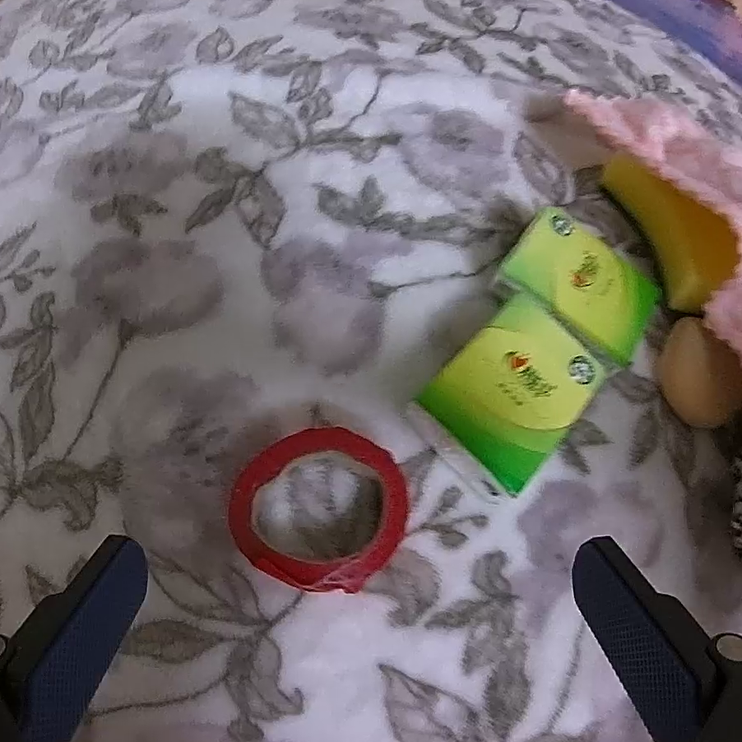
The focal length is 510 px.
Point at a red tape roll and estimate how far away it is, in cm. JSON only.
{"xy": [342, 575], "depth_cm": 15.1}
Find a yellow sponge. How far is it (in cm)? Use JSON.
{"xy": [694, 244], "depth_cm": 18.3}
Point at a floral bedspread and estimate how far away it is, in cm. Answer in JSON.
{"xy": [201, 200], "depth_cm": 21.1}
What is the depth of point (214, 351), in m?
0.188
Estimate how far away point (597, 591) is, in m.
0.094
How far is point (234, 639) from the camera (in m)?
0.155
